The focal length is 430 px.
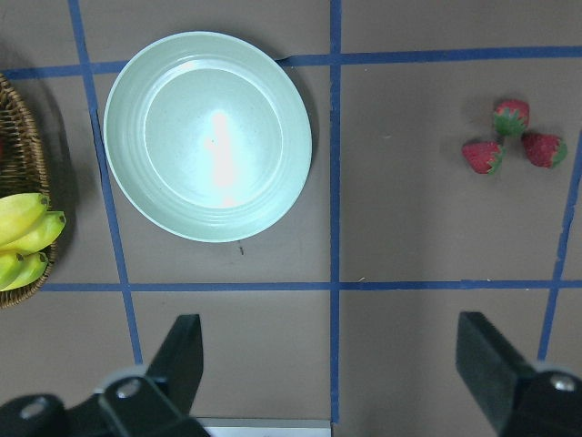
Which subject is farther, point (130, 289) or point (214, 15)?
point (130, 289)

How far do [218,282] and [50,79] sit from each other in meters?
0.264

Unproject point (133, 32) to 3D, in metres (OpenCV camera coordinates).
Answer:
(-0.152, -0.170, 0.391)

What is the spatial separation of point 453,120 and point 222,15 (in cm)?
23.6

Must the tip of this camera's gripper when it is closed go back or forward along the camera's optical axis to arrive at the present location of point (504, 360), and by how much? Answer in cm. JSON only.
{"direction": "back", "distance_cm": 4.8}

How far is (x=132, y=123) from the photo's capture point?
0.406m

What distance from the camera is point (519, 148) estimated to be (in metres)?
0.414

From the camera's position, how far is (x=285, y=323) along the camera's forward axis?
0.492m

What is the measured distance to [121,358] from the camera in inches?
20.44

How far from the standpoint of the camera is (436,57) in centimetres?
38.8

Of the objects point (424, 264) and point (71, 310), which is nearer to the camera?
point (424, 264)

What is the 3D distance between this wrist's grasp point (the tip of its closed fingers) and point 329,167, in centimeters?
28.3

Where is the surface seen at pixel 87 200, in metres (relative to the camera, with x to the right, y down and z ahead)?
(-0.223, -0.017, 0.450)

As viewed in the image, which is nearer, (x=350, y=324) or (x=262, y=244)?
(x=262, y=244)

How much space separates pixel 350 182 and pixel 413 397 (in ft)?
0.935

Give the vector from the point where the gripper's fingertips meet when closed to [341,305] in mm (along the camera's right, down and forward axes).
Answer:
(37, 61, 322)

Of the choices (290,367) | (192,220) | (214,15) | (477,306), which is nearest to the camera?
(214,15)

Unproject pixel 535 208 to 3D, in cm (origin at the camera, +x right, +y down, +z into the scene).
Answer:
(24.2, -0.9, 43.4)

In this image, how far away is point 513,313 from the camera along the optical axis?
475 mm

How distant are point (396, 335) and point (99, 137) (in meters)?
0.386

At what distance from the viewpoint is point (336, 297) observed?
0.478 meters

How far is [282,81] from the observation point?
0.382 metres

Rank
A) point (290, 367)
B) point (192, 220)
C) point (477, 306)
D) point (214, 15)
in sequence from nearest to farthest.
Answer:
point (214, 15) < point (192, 220) < point (477, 306) < point (290, 367)

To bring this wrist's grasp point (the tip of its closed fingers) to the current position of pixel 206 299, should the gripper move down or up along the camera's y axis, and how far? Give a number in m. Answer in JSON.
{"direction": "down", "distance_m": 0.056}

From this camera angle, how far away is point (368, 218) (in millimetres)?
444

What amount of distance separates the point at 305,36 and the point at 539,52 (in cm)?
21.3

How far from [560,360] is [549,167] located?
0.245 metres
